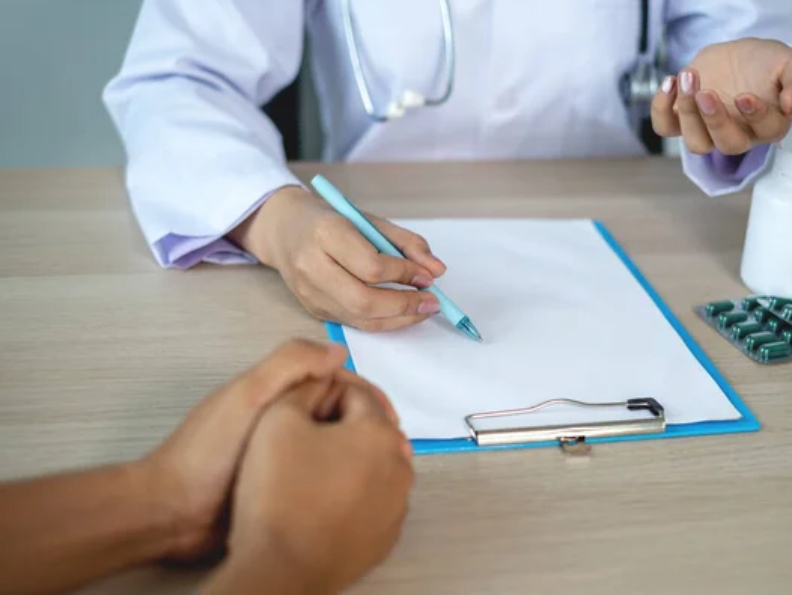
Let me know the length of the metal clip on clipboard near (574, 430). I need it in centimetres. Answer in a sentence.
A ruler laid along the metal clip on clipboard near (574, 430) would read about 10.9 cm.
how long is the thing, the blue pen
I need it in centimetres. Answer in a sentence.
Measured along its longest side, the blue pen is about 15.1 cm.
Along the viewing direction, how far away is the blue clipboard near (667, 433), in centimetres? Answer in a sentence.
Along the camera's viewing axis, the blue clipboard near (667, 433) is 89.3 cm out.
